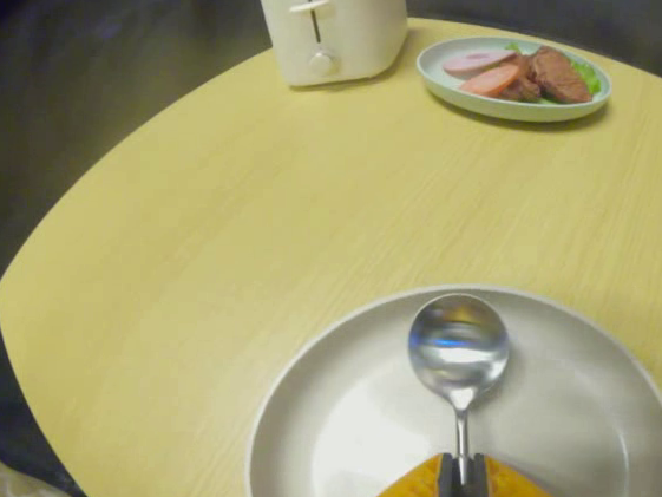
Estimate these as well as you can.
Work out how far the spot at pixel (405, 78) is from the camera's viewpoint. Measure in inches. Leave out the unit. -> 15.9
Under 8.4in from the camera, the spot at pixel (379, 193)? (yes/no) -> no
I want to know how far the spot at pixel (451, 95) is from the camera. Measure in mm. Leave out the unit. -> 328
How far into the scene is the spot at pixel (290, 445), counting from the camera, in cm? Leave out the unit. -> 17.3
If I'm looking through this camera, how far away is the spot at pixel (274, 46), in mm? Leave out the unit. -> 393
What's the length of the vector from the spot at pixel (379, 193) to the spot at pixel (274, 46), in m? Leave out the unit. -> 0.272
